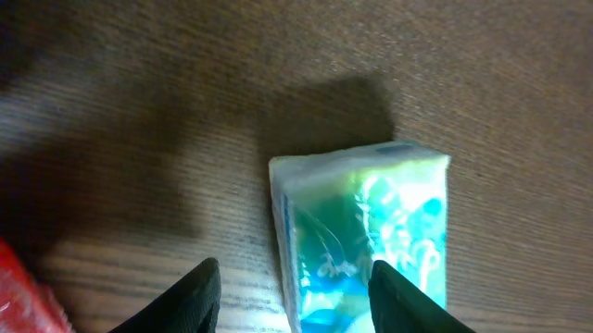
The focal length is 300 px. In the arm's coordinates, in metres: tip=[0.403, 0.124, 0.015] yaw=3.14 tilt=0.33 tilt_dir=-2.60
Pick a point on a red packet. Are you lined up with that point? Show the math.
Red packet: pixel (31, 313)
Spot straight below the gripper: (293, 275)
Gap right in the image ~ -0.078 m
Gap up in the image ~ -0.009 m
Image right, in the arm's axes = (cos(yaw), sin(yaw)) = (cos(3.14), sin(3.14)) = (-1.000, 0.002)
Image up, in the arm's axes = (-sin(yaw), cos(yaw)) = (-0.002, -1.000)
Move = gap right * image right + gap up * image up = -0.078 * (-1.000, 0.002) + (-0.009) * (-0.002, -1.000) = (0.078, 0.009) m
New position = tip + move = (0.403, 0.124) + (0.078, 0.009) = (0.481, 0.133) m
Distance to move = sqrt(0.078**2 + 0.009**2) = 0.079 m
Lined up (within 0.02 m)? 0.079 >= 0.02, so no
